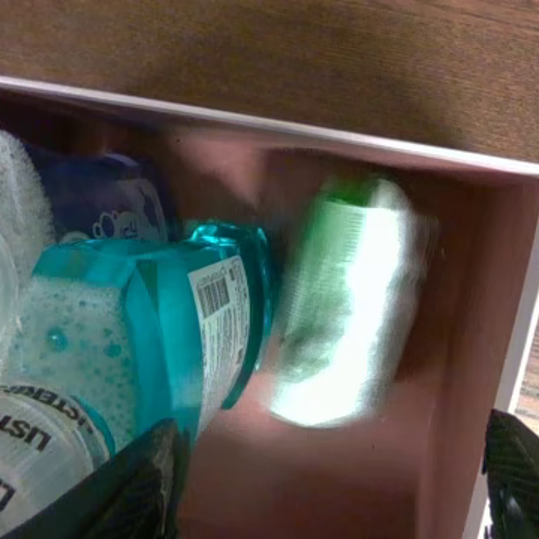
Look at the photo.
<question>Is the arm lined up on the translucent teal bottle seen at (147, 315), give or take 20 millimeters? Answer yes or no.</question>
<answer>No</answer>
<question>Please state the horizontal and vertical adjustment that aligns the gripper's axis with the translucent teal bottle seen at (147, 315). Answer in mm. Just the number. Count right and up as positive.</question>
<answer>-35, 20</answer>
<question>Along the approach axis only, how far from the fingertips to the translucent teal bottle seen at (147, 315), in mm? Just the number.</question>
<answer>16</answer>
